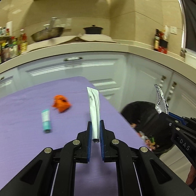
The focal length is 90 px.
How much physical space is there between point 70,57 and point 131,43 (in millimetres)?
559

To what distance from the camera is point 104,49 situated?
1.832ft

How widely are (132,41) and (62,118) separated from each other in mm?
828

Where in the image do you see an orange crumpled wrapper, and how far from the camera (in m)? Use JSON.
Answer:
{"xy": [61, 103], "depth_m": 0.226}

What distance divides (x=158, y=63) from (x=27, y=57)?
30.29 inches

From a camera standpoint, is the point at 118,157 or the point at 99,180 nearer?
the point at 118,157

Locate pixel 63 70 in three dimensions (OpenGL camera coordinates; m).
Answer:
(-0.228, 0.184, -0.562)

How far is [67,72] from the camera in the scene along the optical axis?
0.58 meters

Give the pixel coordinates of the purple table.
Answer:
(11, 135)

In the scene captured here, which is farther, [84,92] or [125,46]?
[125,46]

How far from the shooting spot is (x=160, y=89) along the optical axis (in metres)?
0.17

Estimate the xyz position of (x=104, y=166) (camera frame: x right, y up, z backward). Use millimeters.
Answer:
(12, -123, -133)

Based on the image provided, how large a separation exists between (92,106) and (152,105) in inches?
15.59

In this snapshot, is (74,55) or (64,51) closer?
(64,51)

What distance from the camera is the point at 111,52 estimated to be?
1.970ft

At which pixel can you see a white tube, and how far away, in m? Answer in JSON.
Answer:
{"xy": [94, 111], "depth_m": 0.132}

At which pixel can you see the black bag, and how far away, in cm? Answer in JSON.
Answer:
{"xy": [144, 117], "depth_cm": 43.6}

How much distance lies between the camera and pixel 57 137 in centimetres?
17.8

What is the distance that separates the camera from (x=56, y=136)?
7.15 inches

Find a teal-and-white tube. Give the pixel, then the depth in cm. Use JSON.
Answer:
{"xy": [46, 120], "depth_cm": 20.2}

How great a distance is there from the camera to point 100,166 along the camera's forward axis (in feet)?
0.44

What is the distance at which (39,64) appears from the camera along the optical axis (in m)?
0.47

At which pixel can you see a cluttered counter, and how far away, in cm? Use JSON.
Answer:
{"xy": [109, 46], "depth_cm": 55.9}
